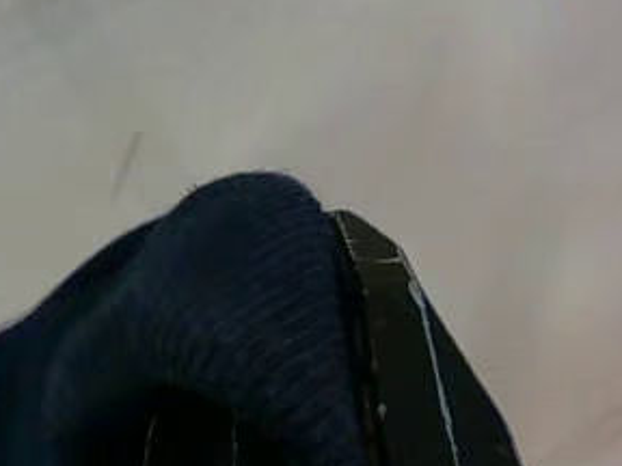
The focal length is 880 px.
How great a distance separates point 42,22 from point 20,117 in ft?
0.363

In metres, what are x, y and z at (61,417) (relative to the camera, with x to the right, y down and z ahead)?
(-0.025, 0.018, 0.087)

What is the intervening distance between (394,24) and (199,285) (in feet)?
2.803

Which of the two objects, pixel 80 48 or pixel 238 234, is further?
pixel 80 48

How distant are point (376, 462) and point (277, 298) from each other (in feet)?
0.051

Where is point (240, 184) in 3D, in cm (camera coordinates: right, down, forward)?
(-0.8, -0.5, 9.1)

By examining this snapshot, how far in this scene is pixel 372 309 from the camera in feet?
0.261

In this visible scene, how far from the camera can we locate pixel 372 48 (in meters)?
0.884

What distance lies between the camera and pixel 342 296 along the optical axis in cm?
8.0

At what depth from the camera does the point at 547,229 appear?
84.9cm

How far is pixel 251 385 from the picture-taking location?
7.1 cm

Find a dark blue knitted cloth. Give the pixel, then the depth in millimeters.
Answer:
(204,348), 72 millimeters

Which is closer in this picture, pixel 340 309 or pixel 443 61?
pixel 340 309

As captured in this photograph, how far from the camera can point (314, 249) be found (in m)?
0.082

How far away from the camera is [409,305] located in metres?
0.082

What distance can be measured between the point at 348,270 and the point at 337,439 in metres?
0.018

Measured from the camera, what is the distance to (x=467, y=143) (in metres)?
0.862

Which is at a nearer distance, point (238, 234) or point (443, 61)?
point (238, 234)
